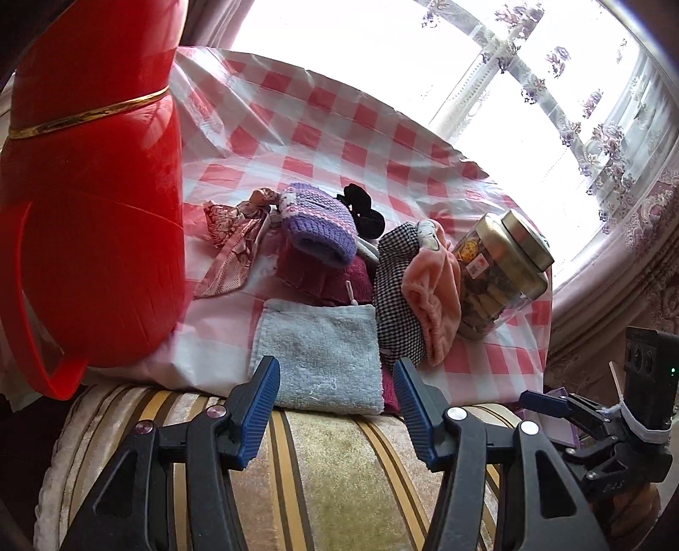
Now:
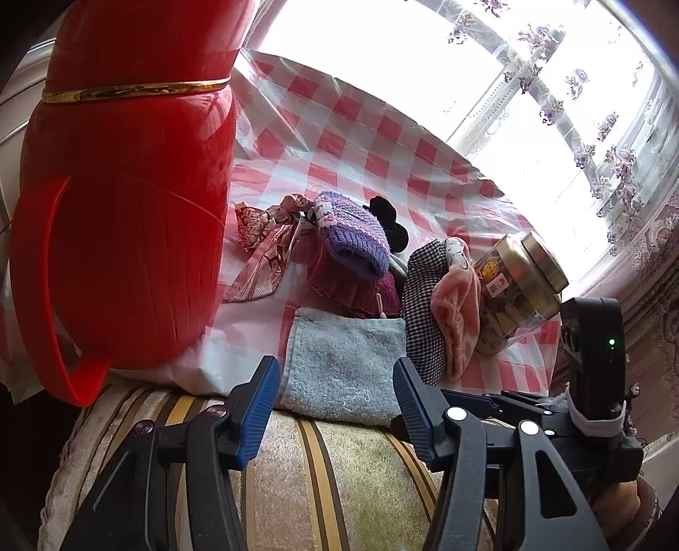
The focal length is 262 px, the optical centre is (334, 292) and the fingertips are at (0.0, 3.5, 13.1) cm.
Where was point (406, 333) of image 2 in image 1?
[378, 319]
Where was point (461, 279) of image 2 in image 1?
[432, 260]
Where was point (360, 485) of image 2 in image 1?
[325, 477]
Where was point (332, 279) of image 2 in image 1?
[299, 269]
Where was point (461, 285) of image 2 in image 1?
[433, 267]
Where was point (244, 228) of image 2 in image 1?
[213, 226]
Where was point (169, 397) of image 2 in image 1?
[147, 393]
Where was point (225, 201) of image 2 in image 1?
[177, 203]
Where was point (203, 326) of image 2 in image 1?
[174, 322]
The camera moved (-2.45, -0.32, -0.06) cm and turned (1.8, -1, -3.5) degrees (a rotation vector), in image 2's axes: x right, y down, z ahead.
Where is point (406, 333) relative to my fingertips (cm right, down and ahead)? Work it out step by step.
Same point in image 1: (378, 319)
Lens distortion: too large to triangulate
Depth ≈ 24.2 cm
Right of the camera ≈ 6.9 cm
Down from the camera ≈ 4.0 cm
From the fingertips = (right, down, depth) - fingertips = (6.9, 4.0, 24.2) - (0.0, 3.5, 13.1) = (6.9, 0.5, 11.1) cm
Would the fingertips close on that exact spot? no
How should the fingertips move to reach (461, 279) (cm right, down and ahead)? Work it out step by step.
Same point in image 1: (432, 260)
Lens distortion: too large to triangulate
Depth ≈ 22.2 cm
Right of the camera ≈ 11.8 cm
Down from the camera ≈ -1.2 cm
From the fingertips = (right, down, depth) - fingertips = (11.8, -1.2, 22.2) - (0.0, 3.5, 13.1) = (11.8, -4.7, 9.1) cm
Would the fingertips close on that exact spot? no
